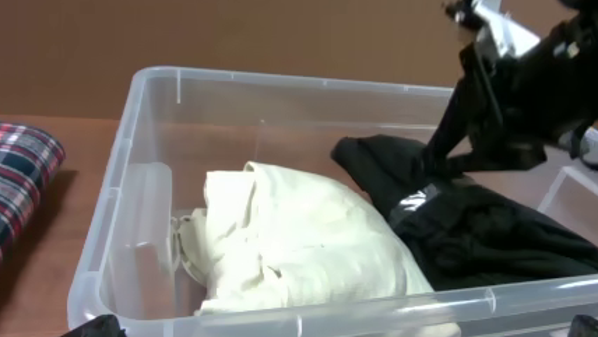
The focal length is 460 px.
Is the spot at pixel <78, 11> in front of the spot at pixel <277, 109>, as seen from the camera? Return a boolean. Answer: False
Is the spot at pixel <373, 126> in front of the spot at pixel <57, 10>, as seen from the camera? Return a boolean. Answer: True
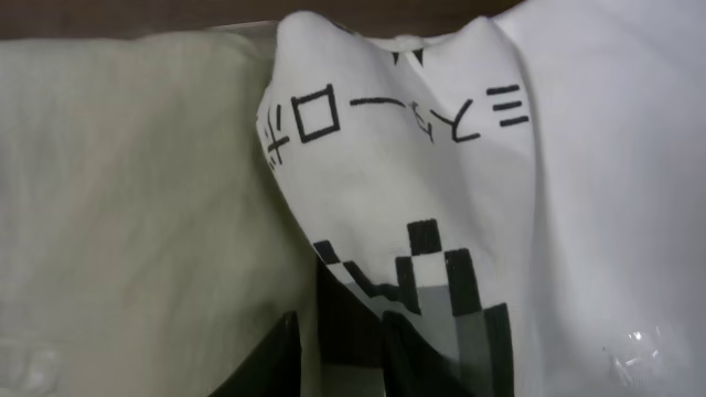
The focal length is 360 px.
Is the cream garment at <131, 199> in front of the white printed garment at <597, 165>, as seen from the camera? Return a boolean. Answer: True
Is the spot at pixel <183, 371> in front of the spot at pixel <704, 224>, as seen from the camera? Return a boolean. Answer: True
